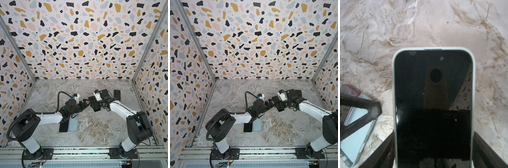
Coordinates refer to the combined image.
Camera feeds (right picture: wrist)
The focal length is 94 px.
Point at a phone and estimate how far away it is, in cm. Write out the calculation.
Pixel: (433, 94)
Endpoints: (393, 107), (474, 107)
Apparent size = 474 - 393 = 81 px
Actual size ≈ 7.2 cm
Distance from the camera = focal length * actual size / apparent size = 94 * 7.2 / 81 = 8.4 cm
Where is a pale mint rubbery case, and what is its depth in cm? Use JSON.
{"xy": [473, 87], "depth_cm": 8.1}
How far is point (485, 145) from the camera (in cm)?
7.3
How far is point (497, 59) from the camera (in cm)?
17.4
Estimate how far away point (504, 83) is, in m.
0.165
